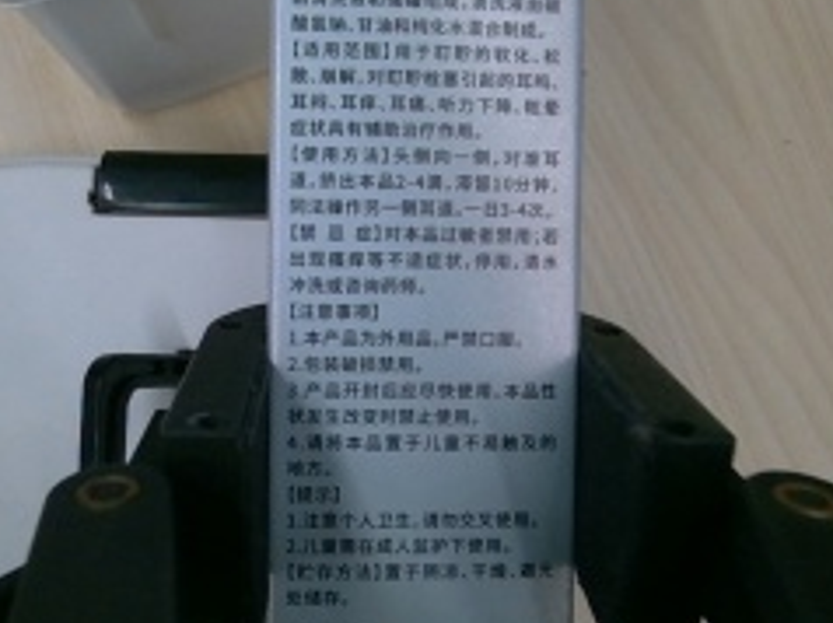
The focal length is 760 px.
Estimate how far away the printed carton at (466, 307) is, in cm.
8.8
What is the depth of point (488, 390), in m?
0.087
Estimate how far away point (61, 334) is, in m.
0.248
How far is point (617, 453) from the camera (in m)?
0.077
